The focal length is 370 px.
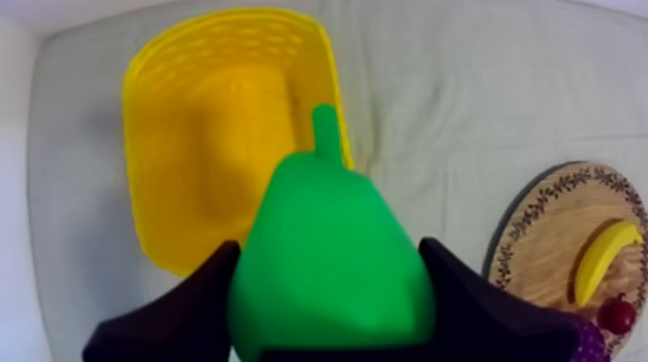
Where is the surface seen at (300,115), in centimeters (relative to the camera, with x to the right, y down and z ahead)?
(-2.5, -7.6, 40.7)

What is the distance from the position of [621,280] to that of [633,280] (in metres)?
0.03

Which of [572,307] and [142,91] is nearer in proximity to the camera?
[142,91]

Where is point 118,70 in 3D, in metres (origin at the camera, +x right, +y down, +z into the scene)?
(-0.261, -0.144, 0.406)

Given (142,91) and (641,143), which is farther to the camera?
(641,143)

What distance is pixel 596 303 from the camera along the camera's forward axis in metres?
0.42

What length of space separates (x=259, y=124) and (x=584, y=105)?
45.3 centimetres

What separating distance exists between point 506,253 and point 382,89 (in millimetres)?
249

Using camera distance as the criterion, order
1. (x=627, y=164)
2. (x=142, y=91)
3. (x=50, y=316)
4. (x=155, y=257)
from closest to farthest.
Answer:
(x=155, y=257), (x=142, y=91), (x=50, y=316), (x=627, y=164)

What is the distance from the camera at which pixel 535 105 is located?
431 millimetres

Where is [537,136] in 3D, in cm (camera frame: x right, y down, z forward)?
(28.1, -6.3, 42.9)

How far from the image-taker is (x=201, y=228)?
0.37 metres

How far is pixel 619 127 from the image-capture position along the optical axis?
435mm

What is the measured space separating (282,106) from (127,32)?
23.7 centimetres

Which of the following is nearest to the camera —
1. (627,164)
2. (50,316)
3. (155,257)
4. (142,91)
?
(155,257)

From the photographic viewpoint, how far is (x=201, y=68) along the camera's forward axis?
37.8cm

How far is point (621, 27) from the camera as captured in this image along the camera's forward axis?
44.8 cm

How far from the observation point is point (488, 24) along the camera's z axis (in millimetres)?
436

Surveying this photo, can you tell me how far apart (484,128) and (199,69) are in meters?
0.34

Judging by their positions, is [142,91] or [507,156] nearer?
[142,91]

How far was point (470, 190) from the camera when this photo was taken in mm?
421

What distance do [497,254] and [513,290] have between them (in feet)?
0.19

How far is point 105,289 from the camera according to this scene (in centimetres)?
39.5
